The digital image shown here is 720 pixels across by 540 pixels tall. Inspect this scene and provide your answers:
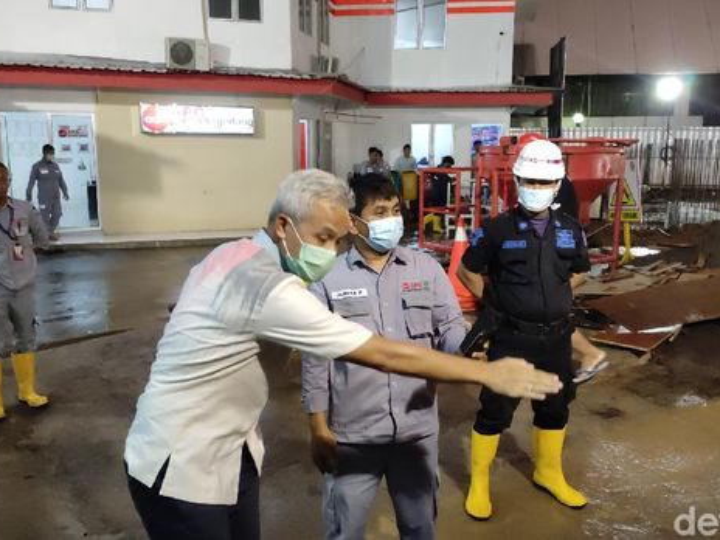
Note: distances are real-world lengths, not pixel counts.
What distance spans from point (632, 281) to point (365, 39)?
12.2m

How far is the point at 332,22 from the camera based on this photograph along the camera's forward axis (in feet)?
55.5

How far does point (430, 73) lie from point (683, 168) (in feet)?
26.8

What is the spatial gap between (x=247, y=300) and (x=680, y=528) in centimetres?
287

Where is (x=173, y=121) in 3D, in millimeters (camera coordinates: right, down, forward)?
(-3824, -3030, 13414)

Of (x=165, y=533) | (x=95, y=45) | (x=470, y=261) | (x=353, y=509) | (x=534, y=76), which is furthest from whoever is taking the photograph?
(x=534, y=76)

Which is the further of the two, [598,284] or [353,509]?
[598,284]

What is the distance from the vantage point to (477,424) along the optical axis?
349cm

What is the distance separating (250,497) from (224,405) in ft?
1.35

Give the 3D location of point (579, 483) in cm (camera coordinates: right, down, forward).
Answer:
(127, 123, 379)

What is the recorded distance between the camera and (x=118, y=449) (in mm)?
4312

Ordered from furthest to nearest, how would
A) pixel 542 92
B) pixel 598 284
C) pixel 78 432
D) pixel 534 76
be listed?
pixel 534 76 → pixel 542 92 → pixel 598 284 → pixel 78 432

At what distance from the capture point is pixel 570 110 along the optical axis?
976 inches

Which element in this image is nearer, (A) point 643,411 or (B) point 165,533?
(B) point 165,533

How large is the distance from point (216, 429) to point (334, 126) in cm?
1559

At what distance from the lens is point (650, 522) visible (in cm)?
339

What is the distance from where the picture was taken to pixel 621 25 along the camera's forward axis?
21.7m

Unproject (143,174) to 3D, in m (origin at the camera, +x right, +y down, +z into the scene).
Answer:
(-4.44, -1.96, 13.45)

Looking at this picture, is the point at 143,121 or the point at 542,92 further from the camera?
the point at 542,92

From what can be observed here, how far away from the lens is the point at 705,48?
21281 millimetres

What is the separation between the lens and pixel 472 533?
10.8 ft

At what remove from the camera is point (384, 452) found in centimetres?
241

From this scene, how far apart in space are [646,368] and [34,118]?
12.4 meters
